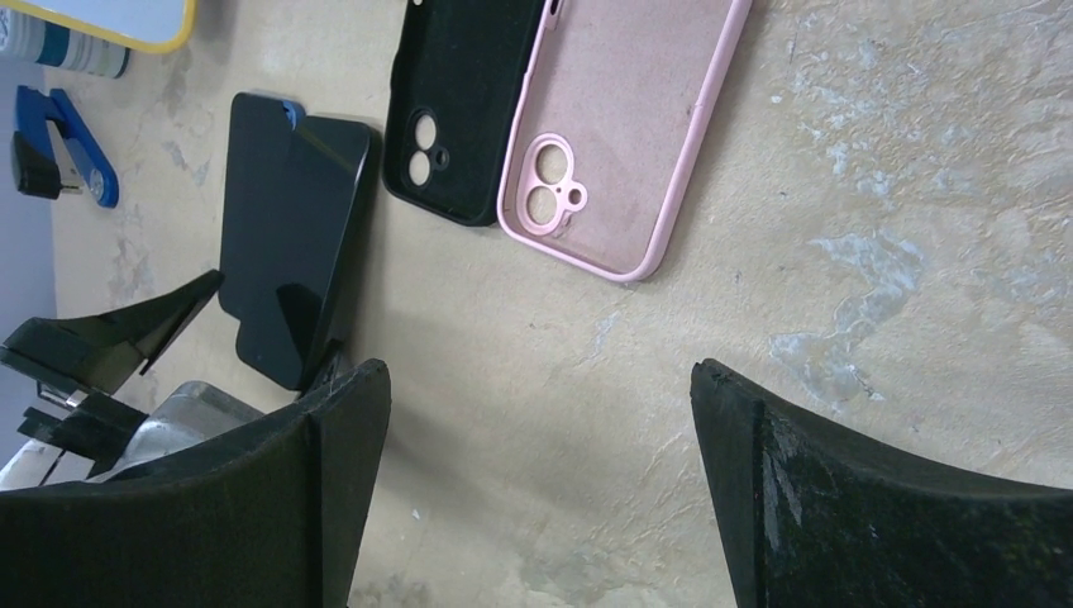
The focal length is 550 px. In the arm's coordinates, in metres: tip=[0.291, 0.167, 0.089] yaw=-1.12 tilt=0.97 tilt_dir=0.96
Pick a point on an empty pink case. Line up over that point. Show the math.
Empty pink case: pixel (620, 127)
Where the gripper would land: (659, 337)
Gap right in the image ≈ -0.016 m
Gap up in the image ≈ 0.081 m
Image right, in the arm's axes = (cos(yaw), sin(yaw)) = (cos(-1.12), sin(-1.12)) = (0.436, -0.900)
Image up, in the arm's axes = (-sin(yaw), cos(yaw)) = (0.900, 0.436)
Move = gap right × image right + gap up × image up = -0.016 × (0.436, -0.900) + 0.081 × (0.900, 0.436) = (0.066, 0.050) m
New position = tip + move = (0.291, 0.167) + (0.066, 0.050) = (0.357, 0.217) m
Length of the move = √(0.066² + 0.050²) = 0.083 m
Already lined up (within 0.02 m)? 0.083 ≥ 0.02, so no
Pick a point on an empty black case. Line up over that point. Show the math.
Empty black case: pixel (462, 103)
Where the gripper would land: (659, 337)
Gap right in the image ≈ -0.093 m
Gap up in the image ≈ 0.102 m
Image right, in the arm's axes = (cos(yaw), sin(yaw)) = (cos(-1.12), sin(-1.12)) = (0.436, -0.900)
Image up, in the arm's axes = (-sin(yaw), cos(yaw)) = (0.900, 0.436)
Move = gap right × image right + gap up × image up = -0.093 × (0.436, -0.900) + 0.102 × (0.900, 0.436) = (0.051, 0.128) m
New position = tip + move = (0.291, 0.167) + (0.051, 0.128) = (0.342, 0.295) m
Length of the move = √(0.051² + 0.128²) = 0.138 m
Already lined up (within 0.02 m)? 0.138 ≥ 0.02, so no
